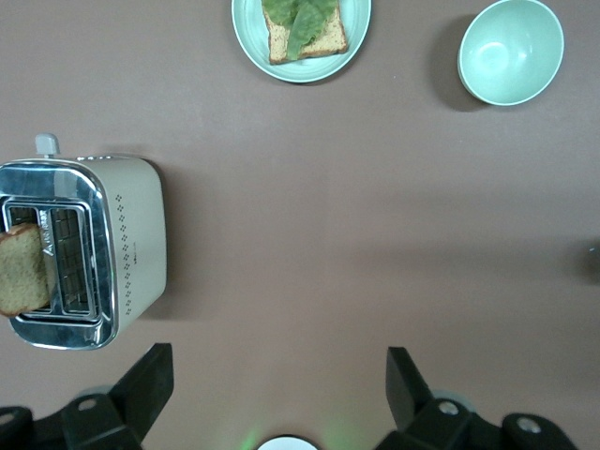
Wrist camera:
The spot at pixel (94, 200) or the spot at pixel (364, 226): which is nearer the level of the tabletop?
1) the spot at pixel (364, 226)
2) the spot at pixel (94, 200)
1
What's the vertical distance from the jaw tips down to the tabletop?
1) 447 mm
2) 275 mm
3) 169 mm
1
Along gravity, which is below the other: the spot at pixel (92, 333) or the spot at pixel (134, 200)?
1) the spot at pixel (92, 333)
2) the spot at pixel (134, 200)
2
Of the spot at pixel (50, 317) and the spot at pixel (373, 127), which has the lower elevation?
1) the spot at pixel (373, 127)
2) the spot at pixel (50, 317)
1
